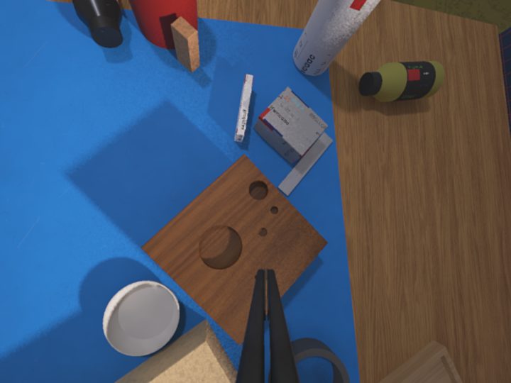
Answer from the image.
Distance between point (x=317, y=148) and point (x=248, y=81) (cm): 12
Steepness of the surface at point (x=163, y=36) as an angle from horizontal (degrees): 89
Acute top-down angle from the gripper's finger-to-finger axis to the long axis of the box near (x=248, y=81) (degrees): 81
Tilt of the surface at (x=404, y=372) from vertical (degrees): 0
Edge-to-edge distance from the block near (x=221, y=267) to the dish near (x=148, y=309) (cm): 2
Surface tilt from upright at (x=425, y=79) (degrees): 63
